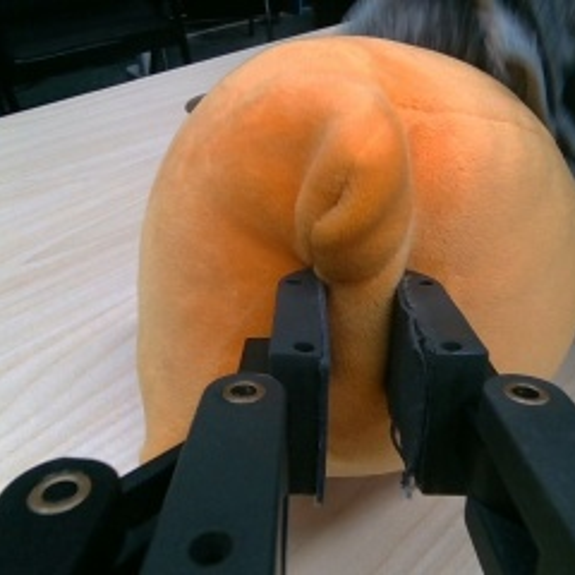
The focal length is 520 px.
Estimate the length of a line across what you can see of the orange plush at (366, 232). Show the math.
Actual span ≈ 8.9 cm
Endpoints: (345, 474), (384, 42)
Span in pixels = √((384 − 345)² + (474 − 42)²) = 434 px
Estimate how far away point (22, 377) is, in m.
0.195
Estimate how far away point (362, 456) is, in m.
0.105
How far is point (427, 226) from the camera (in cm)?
10.0
